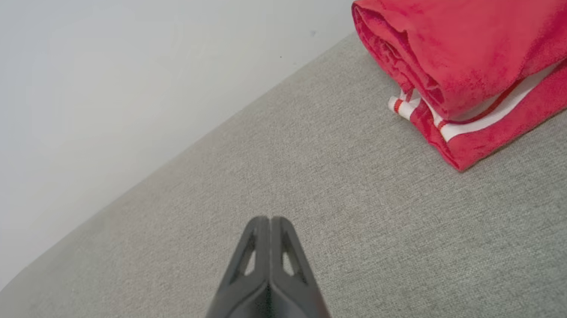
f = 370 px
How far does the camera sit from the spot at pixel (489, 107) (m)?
0.196 m.

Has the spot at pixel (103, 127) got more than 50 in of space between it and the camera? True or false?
False.

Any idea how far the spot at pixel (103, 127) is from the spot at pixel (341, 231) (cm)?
52.3 cm.

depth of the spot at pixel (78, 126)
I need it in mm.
595 mm.

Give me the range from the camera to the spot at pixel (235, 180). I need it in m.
0.316 m.

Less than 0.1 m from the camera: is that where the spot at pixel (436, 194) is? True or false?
False.

